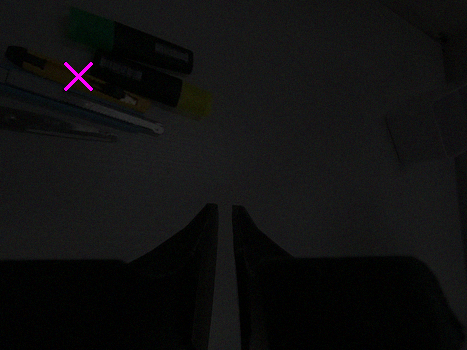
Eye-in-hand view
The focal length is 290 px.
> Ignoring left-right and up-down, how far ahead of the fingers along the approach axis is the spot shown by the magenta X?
The forward offset of the spot shown by the magenta X from the gripper's fingertips along the tool axis is 12.0cm.
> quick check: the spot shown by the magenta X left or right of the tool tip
Compared with the jaws, the spot shown by the magenta X is off to the left.
